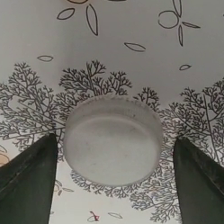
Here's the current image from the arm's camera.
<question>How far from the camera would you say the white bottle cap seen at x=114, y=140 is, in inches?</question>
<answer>About 5.4 inches.</answer>
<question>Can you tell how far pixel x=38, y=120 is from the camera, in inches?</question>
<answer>5.8 inches from the camera.</answer>
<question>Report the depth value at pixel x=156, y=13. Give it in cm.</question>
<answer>It's roughly 11.5 centimetres from the lens.</answer>
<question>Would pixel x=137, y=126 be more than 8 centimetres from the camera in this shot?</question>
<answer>Yes.</answer>
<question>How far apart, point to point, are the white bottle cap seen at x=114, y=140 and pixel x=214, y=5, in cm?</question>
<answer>About 6.1 centimetres apart.</answer>
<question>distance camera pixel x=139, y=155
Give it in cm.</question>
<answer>14.0 centimetres.</answer>
